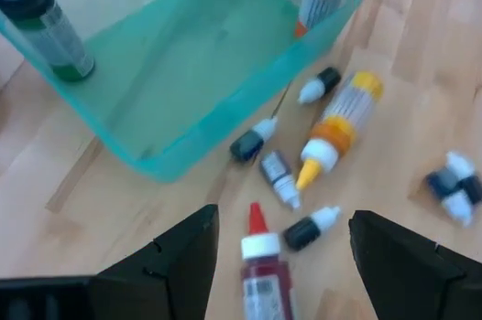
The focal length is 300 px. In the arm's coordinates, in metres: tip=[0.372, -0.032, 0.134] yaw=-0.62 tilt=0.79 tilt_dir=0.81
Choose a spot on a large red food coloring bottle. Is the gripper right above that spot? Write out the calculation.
Large red food coloring bottle: pixel (269, 296)
Going straight down, the gripper lands at: (257, 256)
Gap right in the picture ≈ 0.007 m
Gap up in the picture ≈ -0.024 m
Picture right, in the arm's axes = (cos(yaw), sin(yaw)) = (cos(-0.62), sin(-0.62)) = (0.814, -0.581)
Picture up, in the arm's axes = (-sin(yaw), cos(yaw)) = (0.581, 0.814)
Move = gap right * picture right + gap up * picture up = 0.007 * (0.814, -0.581) + (-0.024) * (0.581, 0.814) = (-0.008, -0.024) m
New position = tip + move = (0.372, -0.032) + (-0.008, -0.024) = (0.364, -0.056) m
Distance to move = sqrt((-0.008)^2 + (-0.024)^2) = 0.025 m
Lined up (within 0.02 m)? 0.025 >= 0.02, so no
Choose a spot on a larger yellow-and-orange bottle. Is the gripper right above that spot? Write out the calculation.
Larger yellow-and-orange bottle: pixel (336, 131)
Going straight down, the gripper lands at: (257, 256)
Gap right in the picture ≈ 0.061 m
Gap up in the picture ≈ 0.094 m
Picture right, in the arm's axes = (cos(yaw), sin(yaw)) = (cos(-0.62), sin(-0.62)) = (0.814, -0.581)
Picture up, in the arm's axes = (-sin(yaw), cos(yaw)) = (0.581, 0.814)
Move = gap right * picture right + gap up * picture up = 0.061 * (0.814, -0.581) + 0.094 * (0.581, 0.814) = (0.104, 0.041) m
New position = tip + move = (0.372, -0.032) + (0.104, 0.041) = (0.476, 0.009) m
Distance to move = sqrt(0.104^2 + 0.041^2) = 0.112 m
Lined up (within 0.02 m)? 0.112 >= 0.02, so no
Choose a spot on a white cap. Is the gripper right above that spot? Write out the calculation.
White cap: pixel (320, 151)
Going straight down, the gripper lands at: (257, 256)
Gap right in the picture ≈ 0.047 m
Gap up in the picture ≈ 0.078 m
Picture right, in the arm's axes = (cos(yaw), sin(yaw)) = (cos(-0.62), sin(-0.62)) = (0.814, -0.581)
Picture up, in the arm's axes = (-sin(yaw), cos(yaw)) = (0.581, 0.814)
Move = gap right * picture right + gap up * picture up = 0.047 * (0.814, -0.581) + 0.078 * (0.581, 0.814) = (0.084, 0.036) m
New position = tip + move = (0.372, -0.032) + (0.084, 0.036) = (0.456, 0.004) m
Distance to move = sqrt(0.084^2 + 0.036^2) = 0.091 m
Lined up (within 0.02 m)? 0.091 >= 0.02, so no
